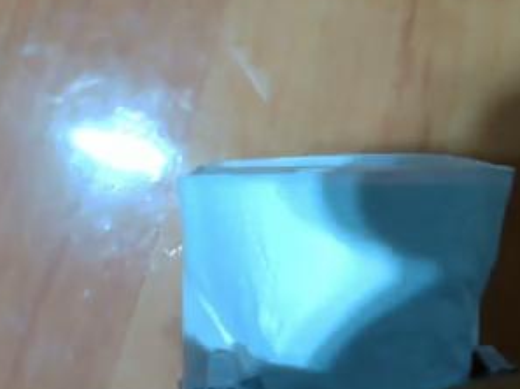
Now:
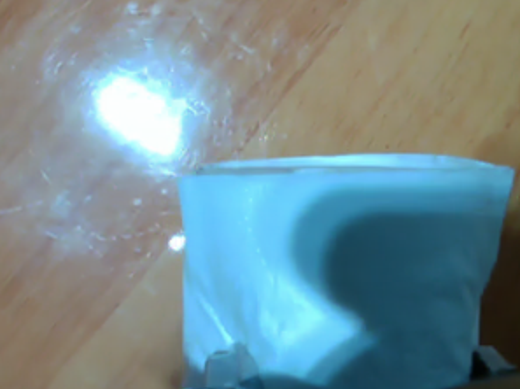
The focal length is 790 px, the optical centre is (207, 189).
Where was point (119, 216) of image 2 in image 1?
[76, 318]
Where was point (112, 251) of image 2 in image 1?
[83, 353]
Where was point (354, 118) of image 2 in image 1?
[256, 143]
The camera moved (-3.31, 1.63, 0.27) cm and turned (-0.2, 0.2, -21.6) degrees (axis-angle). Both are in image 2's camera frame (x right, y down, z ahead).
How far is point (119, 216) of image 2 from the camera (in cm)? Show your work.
In image 1: (76, 318)
Lens distortion: small
Corrected for the turn = (76, 318) rotated by (0.2, -0.2, 21.6) degrees = (35, 258)
Disparity in x = 35 - 119 = -84 px
Pixels from centre = 35 - 207 = -172 px
Depth = (focal length * move right - pixels from centre * move ahead) / disparity = (790 * (-3.31) - (-172) * 0.27) / (-84) = (-2614.9 - (-46.44)) / (-84) = -2568.46 / (-84) = 30.6 cm
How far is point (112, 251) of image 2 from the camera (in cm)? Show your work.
In image 1: (83, 353)
Lens distortion: small
Corrected for the turn = (83, 353) rotated by (0.2, -0.2, 21.6) degrees = (29, 293)
Disparity in x = 29 - 112 = -83 px
Pixels from centre = 29 - 207 = -178 px
Depth = (focal length * move right - pixels from centre * move ahead) / disparity = (790 * (-3.31) - (-178) * 0.27) / (-83) = (-2614.9 - (-48.06)) / (-83) = -2566.84 / (-83) = 30.9 cm
